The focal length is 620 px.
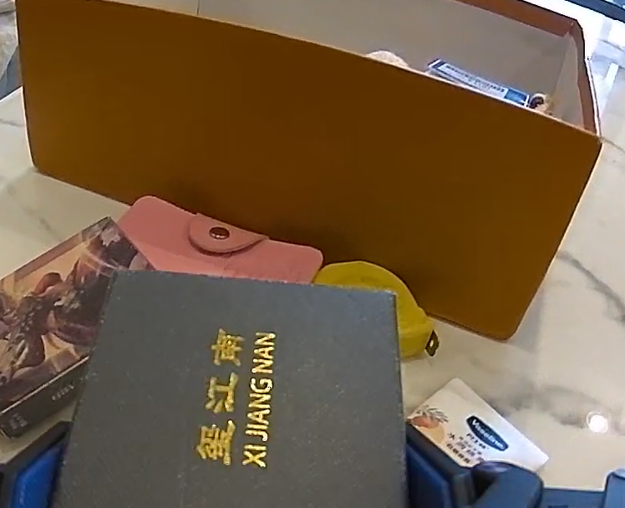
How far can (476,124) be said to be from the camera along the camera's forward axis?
0.243 metres

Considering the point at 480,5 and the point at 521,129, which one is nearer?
the point at 521,129

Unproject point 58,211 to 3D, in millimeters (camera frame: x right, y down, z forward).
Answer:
(-138, -24, 325)

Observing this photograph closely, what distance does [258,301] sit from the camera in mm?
135

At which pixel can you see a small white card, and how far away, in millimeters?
(478, 434), 250 millimeters

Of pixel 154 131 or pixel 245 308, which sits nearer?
pixel 245 308

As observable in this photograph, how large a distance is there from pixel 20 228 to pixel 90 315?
11.6 centimetres

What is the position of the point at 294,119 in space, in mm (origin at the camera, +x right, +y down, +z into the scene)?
(-7, -59, 271)

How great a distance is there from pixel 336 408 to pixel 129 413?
4.0 cm

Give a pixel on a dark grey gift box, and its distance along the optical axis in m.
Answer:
(246,423), 0.114 m

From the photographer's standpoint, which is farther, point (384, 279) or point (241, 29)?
point (384, 279)

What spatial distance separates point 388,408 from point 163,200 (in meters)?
0.235

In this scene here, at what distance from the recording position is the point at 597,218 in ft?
1.339

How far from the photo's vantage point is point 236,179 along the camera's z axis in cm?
30.2

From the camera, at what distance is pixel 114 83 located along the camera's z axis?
0.960 ft

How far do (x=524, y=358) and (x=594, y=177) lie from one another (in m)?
0.226

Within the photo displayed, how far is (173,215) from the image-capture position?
1.000ft

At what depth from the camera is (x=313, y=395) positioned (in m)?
0.120

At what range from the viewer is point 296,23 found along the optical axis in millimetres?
460
